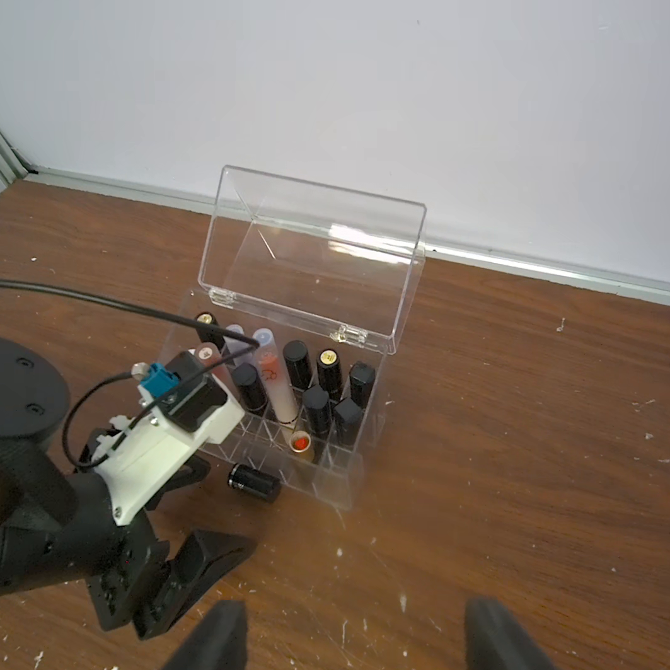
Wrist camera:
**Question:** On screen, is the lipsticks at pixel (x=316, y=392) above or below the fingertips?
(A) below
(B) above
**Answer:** B

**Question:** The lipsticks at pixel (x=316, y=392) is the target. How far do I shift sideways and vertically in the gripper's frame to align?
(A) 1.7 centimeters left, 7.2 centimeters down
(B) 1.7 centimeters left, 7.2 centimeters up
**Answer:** A

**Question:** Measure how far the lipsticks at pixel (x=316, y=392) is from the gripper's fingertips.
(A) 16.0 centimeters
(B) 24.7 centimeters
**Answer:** B

